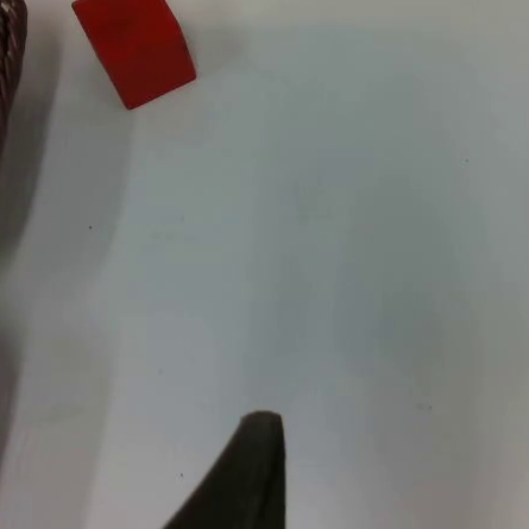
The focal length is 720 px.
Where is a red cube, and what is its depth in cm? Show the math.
Location: (134, 38)
Opposite edges: (98, 58), (176, 19)
Apparent size = sqrt((176 - 98)^2 + (58 - 19)^2) = 87 px
Actual size: about 4.9 cm
Depth = focal length * actual size / apparent size = 720 * 4.9 / 87 = 40.6 cm
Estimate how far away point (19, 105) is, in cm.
45.5
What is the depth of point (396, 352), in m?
0.397
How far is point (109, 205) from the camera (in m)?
0.430
